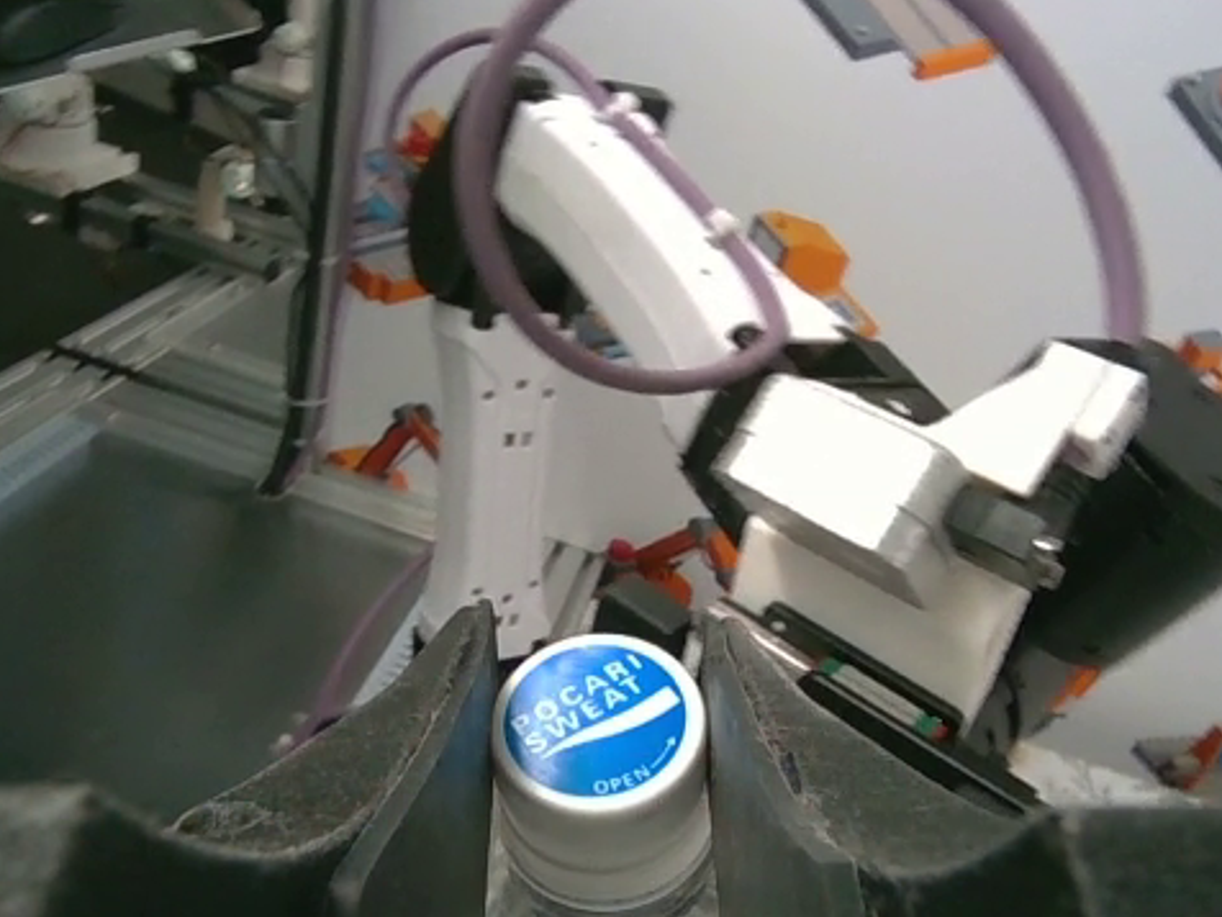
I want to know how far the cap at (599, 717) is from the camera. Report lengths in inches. approx. 5in
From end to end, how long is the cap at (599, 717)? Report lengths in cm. approx. 4cm
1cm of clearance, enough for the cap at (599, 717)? no
